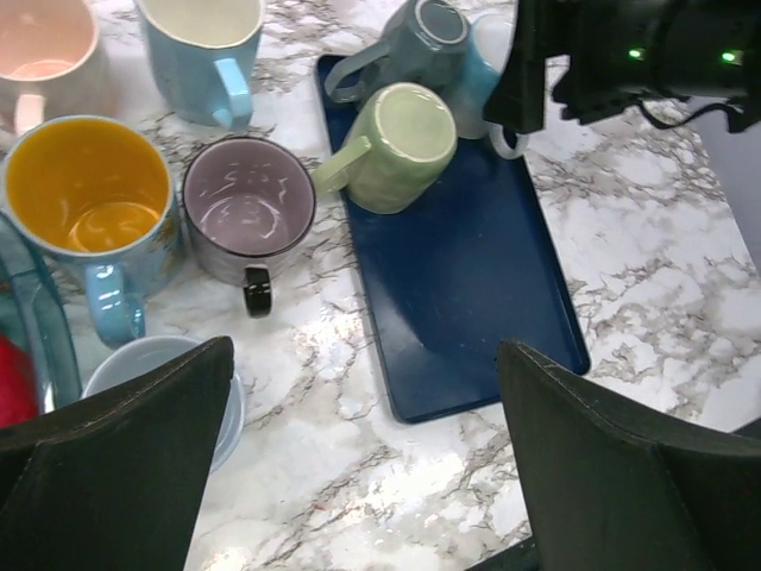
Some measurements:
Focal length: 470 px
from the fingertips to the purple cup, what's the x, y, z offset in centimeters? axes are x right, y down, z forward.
(-10.0, -9.4, 22.3)
